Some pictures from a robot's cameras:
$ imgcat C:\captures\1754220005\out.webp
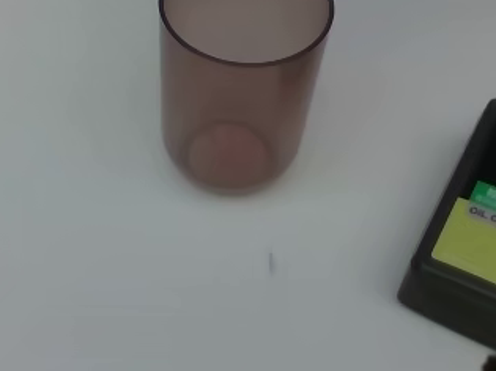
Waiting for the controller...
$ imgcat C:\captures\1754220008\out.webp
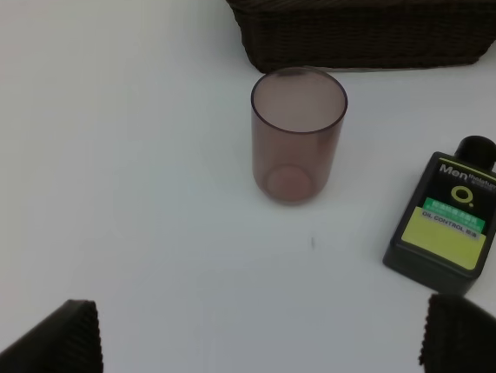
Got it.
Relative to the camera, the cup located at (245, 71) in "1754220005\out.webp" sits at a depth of 368 millimetres.
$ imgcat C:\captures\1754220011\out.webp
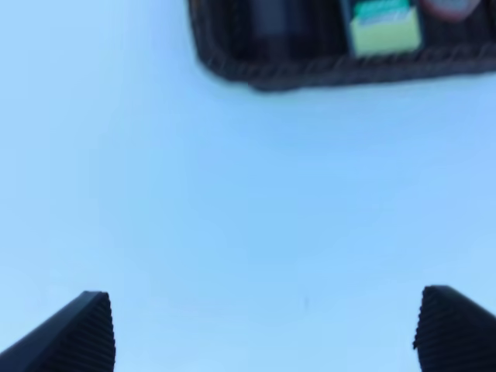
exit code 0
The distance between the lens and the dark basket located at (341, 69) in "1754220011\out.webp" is 330 millimetres.
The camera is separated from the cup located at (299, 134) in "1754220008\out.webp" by 365 millimetres.
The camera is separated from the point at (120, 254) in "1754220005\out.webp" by 429 millimetres.
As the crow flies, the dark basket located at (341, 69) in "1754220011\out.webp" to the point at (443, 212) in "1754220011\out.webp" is 171 millimetres.
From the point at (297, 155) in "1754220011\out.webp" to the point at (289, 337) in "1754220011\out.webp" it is 159 millimetres.
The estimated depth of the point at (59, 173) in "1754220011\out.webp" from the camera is 433 millimetres.
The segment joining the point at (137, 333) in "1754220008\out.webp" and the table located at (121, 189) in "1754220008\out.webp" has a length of 133 millimetres.
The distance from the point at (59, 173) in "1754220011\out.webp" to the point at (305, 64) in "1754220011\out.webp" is 246 millimetres.
